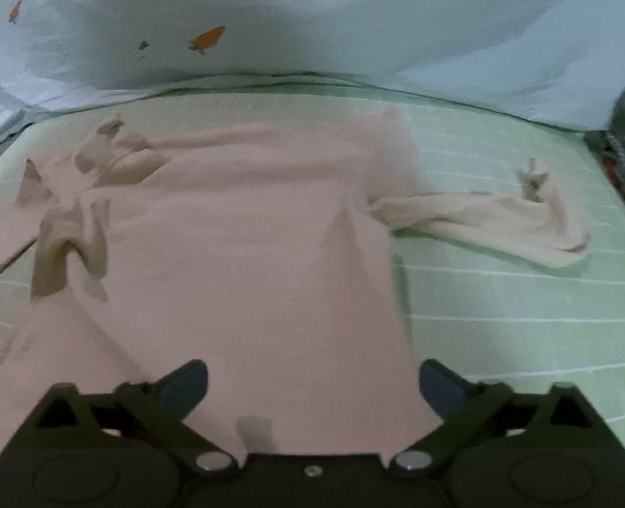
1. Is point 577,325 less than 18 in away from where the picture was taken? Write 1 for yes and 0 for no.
1
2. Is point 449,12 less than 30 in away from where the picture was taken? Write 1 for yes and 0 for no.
1
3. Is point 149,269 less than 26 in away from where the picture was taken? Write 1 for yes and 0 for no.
1
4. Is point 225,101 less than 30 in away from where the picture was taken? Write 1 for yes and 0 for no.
1
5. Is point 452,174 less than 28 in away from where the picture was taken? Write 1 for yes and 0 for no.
1
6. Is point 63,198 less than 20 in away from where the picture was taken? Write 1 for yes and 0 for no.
1
